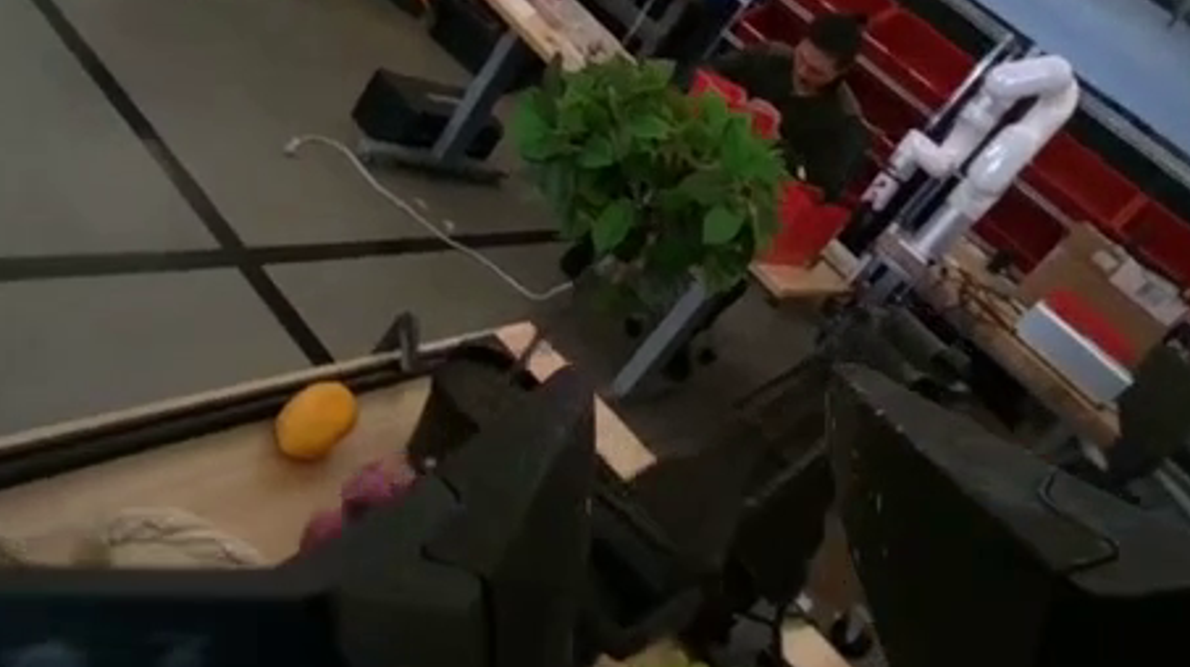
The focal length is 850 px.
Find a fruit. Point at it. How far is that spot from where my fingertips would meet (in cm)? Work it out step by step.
Where the fingertips would meet: pixel (719, 411), depth ≈ 11.0 cm
Fruit: pixel (316, 416), depth ≈ 69.6 cm
Ahead = object depth − fingertip depth = 69.6 − 11.0 = 58.6 cm
Right of the fingertips ≈ -27.6 cm
Down from the fingertips ≈ 10.7 cm
Total distance = √(ahead² + right² + down²) = √(58.6² + (-27.6)² + 10.7²) = 65.7 cm
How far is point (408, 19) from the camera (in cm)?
459.9
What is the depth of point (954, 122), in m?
2.432
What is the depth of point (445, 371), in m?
0.760
